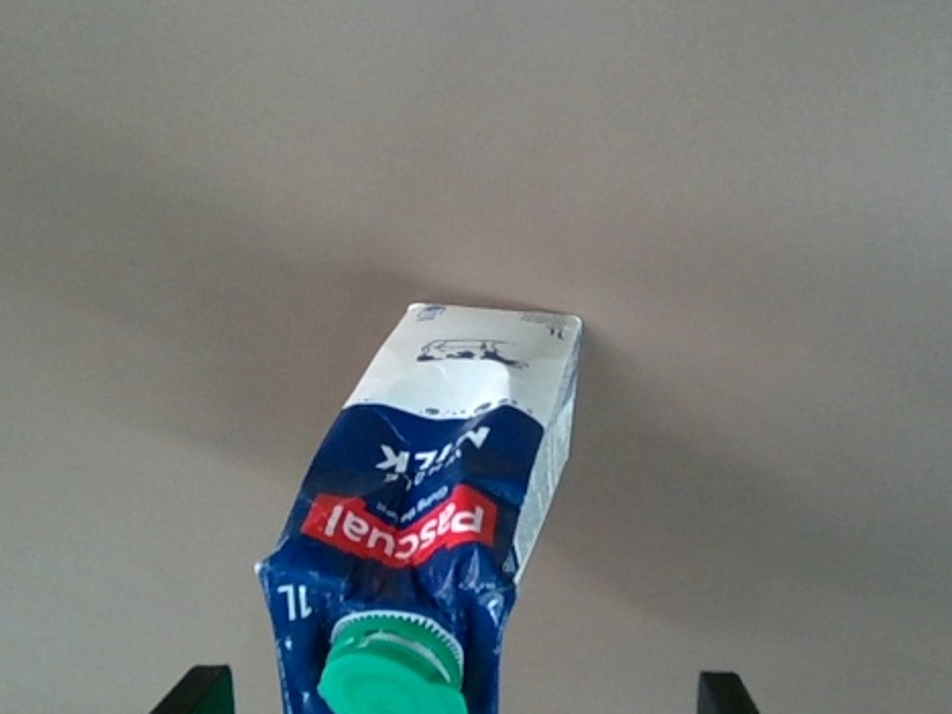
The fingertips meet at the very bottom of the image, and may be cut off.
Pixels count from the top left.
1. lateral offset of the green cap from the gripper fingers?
16 mm left
